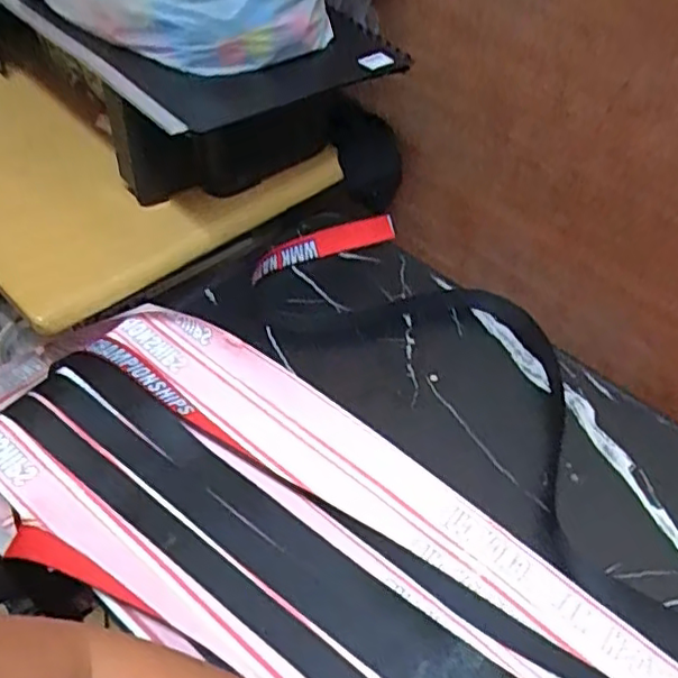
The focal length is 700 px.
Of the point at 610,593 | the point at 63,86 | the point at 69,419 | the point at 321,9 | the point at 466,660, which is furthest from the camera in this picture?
the point at 63,86

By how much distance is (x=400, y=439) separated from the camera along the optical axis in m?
0.533

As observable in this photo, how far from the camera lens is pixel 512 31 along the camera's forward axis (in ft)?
2.140

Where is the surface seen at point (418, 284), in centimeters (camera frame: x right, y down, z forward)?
(7.2, -5.0, 64.1)

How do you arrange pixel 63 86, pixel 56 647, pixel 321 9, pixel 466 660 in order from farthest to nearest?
pixel 63 86 > pixel 321 9 > pixel 466 660 > pixel 56 647

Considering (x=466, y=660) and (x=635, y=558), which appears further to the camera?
(x=635, y=558)

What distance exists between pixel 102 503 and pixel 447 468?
0.248m

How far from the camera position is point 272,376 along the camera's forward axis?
0.557 meters

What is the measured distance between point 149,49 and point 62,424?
335 mm

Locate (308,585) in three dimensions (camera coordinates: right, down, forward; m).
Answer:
(-0.020, 0.163, 0.464)

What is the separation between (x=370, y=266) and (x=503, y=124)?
203mm

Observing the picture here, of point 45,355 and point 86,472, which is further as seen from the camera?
point 45,355

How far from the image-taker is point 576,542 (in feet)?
1.606

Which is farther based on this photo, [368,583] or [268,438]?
[268,438]

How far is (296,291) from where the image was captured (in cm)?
63.2

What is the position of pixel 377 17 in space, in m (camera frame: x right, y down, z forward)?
(0.041, -0.336, 0.731)

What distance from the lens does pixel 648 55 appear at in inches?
22.67

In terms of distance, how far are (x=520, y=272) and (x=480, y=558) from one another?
1.177 ft

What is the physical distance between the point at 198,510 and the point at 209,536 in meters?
0.020

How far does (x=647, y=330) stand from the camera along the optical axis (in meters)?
0.694

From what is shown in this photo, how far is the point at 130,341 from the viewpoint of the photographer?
0.582 m

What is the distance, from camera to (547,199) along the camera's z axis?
2.239 ft

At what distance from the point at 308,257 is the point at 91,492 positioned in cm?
28.7
